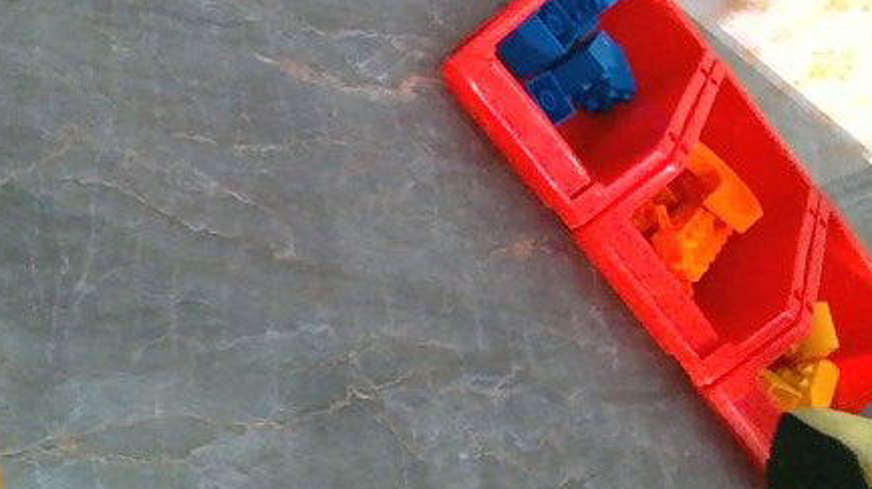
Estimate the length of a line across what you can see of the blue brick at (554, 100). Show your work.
True size ≈ 3.3 cm
Edges: (535, 76), (568, 117)
Apparent size = √((568 − 535)² + (117 − 76)²) = 53 px
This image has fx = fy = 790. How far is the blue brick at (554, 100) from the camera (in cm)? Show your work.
Depth = focal length × true size / apparent size = 790 × 3.3 / 53 = 49.2 cm
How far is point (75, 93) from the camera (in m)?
0.327
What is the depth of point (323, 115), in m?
0.405
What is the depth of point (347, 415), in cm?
34.0
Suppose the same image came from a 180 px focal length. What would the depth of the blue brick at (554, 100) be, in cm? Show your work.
Depth = focal length × true size / apparent size = 180 × 3.3 / 53 = 11.2 cm
